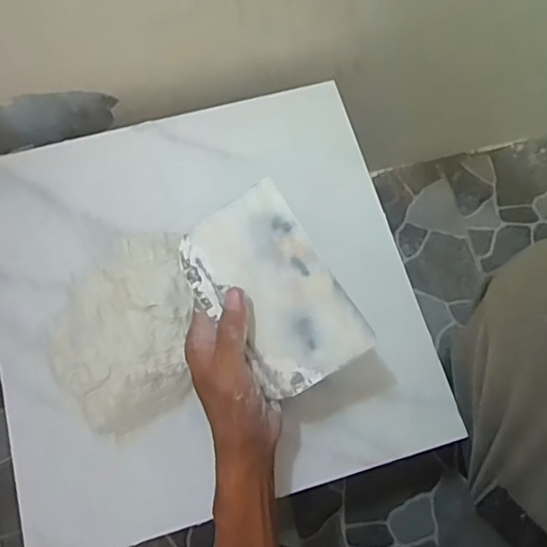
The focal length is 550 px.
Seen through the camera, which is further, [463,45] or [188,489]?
[463,45]

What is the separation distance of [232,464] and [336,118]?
35.9 centimetres

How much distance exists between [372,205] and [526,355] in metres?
0.213

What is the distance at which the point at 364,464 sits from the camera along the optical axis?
484mm

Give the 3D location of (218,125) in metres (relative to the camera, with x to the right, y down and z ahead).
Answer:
(-0.057, -0.153, 0.565)

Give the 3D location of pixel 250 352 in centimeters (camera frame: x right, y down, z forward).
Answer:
(-1.7, 5.7, 39.9)

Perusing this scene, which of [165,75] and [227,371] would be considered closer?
[227,371]

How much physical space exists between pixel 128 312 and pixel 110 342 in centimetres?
2.9

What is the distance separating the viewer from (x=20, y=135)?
0.601m

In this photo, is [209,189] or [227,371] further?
[209,189]

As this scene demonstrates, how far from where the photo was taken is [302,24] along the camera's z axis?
0.552m

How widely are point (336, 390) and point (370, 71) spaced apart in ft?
2.213

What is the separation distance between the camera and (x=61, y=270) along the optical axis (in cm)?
53.1

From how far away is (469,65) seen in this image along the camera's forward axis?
977mm

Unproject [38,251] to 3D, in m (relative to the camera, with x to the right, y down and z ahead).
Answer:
(-0.229, -0.021, 0.534)

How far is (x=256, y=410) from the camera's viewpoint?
0.382 m

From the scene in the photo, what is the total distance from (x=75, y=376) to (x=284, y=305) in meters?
0.201

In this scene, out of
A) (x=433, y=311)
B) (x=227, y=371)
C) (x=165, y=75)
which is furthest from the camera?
(x=433, y=311)

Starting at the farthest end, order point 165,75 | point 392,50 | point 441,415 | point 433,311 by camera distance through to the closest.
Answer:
point 392,50 > point 433,311 > point 165,75 > point 441,415

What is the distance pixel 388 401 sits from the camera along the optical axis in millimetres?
499

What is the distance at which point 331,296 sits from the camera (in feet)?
1.282

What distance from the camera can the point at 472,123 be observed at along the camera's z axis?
1.013m

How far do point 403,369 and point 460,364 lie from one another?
0.050 meters
